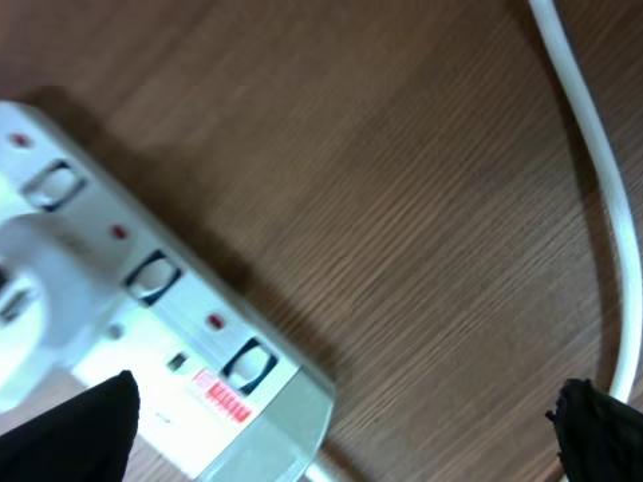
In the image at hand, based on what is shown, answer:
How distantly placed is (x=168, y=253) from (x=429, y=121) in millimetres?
125

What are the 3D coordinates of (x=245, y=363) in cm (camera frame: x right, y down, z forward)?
(-3.1, 5.1, 18.3)

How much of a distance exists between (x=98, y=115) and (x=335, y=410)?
0.173 meters

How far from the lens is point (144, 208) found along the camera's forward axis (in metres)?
0.197

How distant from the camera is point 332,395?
0.193 m

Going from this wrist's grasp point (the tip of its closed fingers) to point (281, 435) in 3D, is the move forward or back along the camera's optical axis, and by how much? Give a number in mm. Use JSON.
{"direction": "forward", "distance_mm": 87}

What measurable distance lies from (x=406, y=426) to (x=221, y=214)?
0.130m

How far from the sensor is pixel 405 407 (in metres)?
0.201

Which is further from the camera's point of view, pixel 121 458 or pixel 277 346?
pixel 277 346

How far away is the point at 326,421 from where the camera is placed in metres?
0.185

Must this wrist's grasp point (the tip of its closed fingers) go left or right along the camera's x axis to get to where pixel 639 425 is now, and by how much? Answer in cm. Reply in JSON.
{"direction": "right", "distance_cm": 4.7}

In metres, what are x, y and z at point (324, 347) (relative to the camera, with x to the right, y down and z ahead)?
(0.002, 0.049, 0.201)

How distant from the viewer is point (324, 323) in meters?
0.200

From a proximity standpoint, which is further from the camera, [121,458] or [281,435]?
[281,435]

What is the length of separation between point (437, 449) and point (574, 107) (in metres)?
0.167

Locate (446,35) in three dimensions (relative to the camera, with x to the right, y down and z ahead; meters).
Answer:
(0.054, -0.089, 0.184)

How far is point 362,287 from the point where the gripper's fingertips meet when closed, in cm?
10.4

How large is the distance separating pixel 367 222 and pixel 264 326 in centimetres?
6.5

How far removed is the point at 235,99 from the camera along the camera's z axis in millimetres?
194

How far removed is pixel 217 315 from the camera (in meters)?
0.184

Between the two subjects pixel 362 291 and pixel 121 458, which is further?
pixel 362 291

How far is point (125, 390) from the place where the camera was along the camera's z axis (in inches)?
3.61

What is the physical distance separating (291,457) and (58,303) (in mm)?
108

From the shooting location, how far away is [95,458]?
3.28 inches

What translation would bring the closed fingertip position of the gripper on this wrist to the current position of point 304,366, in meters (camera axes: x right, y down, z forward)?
(-0.013, 0.021, 0.098)
